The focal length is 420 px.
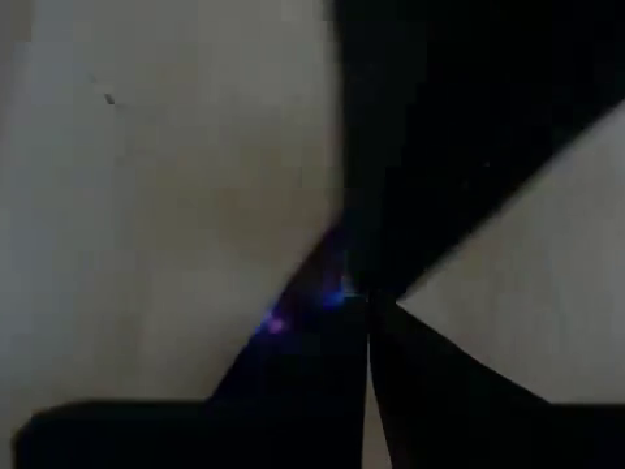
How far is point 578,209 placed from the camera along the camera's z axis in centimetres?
15.1

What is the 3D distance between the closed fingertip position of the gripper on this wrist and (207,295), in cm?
4.3

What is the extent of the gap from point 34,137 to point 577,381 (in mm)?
179

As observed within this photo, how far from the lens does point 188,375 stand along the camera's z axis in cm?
10.9

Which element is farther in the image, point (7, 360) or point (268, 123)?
point (268, 123)

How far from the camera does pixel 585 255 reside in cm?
14.6

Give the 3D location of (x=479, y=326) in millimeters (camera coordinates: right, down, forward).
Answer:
(52, 29, 130)

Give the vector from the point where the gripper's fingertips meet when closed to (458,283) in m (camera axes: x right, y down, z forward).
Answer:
(0.033, -0.004, 0.024)

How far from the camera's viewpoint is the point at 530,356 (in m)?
0.13

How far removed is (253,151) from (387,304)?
64 mm

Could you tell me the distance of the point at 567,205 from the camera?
0.15 metres

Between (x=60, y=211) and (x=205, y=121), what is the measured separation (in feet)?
0.16

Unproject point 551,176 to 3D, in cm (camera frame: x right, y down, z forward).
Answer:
(8.9, -2.2, 15.3)

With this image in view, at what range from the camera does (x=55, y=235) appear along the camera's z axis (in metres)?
0.11

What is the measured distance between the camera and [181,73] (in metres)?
0.13

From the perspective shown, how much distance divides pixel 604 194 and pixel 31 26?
0.20 metres

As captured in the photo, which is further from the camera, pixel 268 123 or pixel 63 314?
pixel 268 123

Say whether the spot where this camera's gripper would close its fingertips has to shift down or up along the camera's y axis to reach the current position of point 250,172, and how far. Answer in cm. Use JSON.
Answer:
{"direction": "up", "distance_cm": 3.9}

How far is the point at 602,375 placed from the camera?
13.4 centimetres

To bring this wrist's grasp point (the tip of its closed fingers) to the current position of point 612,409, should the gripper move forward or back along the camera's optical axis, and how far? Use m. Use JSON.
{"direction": "back", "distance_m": 0.075}

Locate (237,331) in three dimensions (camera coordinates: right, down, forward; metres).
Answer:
(-0.020, 0.026, 0.115)

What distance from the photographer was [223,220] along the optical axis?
0.12 meters

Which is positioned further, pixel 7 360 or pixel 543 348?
pixel 543 348

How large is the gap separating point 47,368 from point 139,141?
0.07 meters
